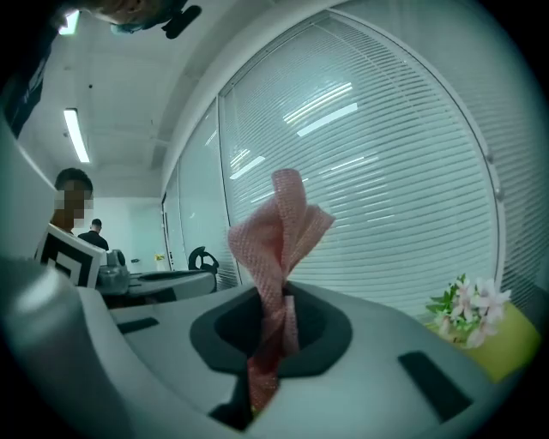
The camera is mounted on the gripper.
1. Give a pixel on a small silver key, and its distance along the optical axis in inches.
The camera can't see the small silver key from here.
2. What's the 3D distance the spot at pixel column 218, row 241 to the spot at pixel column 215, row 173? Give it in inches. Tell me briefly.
approx 17.6 inches
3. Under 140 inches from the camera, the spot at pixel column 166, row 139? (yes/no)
yes
